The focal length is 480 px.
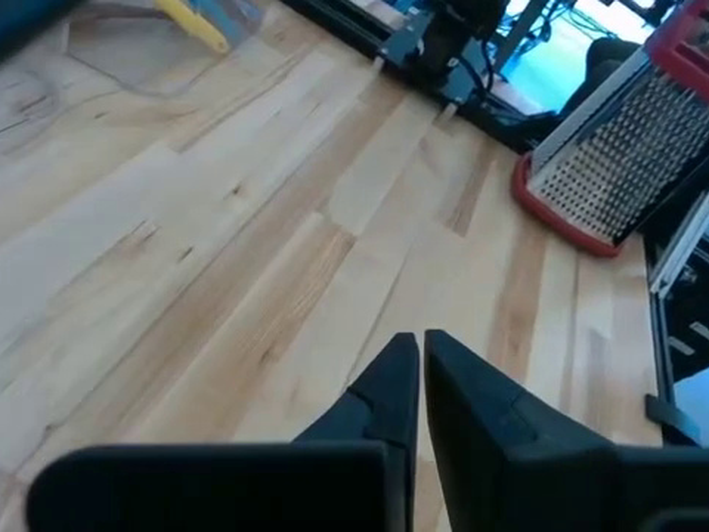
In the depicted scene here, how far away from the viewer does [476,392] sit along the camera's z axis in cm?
7.3

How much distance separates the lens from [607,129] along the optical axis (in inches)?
18.51

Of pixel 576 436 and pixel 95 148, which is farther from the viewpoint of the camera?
pixel 95 148

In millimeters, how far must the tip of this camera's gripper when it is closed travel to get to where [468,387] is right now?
34

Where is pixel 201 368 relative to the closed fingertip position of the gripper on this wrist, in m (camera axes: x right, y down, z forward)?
(-0.107, 0.041, 0.181)

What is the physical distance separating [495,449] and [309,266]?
31.5 cm

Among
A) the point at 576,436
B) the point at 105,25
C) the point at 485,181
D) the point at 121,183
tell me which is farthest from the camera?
the point at 485,181

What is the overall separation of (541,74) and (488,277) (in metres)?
2.719

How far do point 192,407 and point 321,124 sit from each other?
0.310m

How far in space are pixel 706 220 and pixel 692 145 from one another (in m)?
0.141

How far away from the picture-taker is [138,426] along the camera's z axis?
10.15 inches

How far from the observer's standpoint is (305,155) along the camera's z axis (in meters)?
0.445

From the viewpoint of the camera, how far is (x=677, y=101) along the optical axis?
431mm

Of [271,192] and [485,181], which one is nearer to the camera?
[271,192]

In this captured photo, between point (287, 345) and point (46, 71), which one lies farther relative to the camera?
point (46, 71)

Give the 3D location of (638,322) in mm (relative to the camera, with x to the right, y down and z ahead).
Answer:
(304, 61, 492)

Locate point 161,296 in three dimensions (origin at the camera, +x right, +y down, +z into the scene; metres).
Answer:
(-0.121, 0.019, 0.309)

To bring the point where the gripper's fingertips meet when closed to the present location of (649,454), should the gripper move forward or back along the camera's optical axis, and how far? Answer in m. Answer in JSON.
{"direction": "back", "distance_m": 0.074}

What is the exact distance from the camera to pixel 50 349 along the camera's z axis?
26.5cm

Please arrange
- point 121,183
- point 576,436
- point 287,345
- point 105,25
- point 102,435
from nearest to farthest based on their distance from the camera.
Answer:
point 576,436
point 102,435
point 287,345
point 121,183
point 105,25

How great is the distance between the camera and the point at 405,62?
591mm

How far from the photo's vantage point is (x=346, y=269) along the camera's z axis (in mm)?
381

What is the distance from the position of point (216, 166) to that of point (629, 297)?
45.1cm

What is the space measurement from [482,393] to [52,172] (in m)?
0.353

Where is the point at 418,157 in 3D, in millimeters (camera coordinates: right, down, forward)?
(70, -117, 516)

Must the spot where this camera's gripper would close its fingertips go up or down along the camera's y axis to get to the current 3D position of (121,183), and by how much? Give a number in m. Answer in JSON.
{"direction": "up", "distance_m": 0.078}

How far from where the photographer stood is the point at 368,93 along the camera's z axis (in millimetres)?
557
